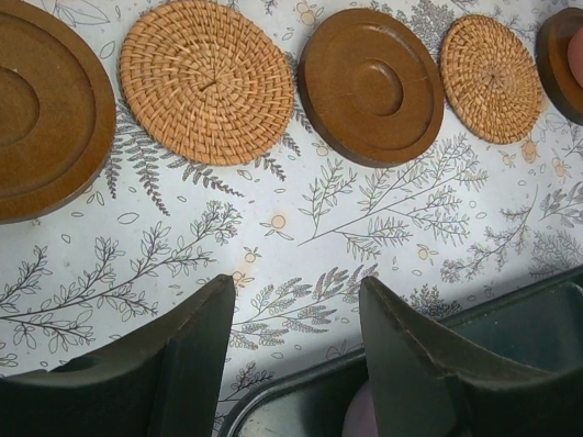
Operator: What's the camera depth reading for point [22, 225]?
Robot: about 0.205 m
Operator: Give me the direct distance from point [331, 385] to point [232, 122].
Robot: about 0.163 m
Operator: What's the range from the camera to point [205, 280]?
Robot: about 0.233 m
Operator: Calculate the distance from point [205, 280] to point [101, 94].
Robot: about 0.108 m
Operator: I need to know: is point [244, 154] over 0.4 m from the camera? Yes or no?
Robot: no
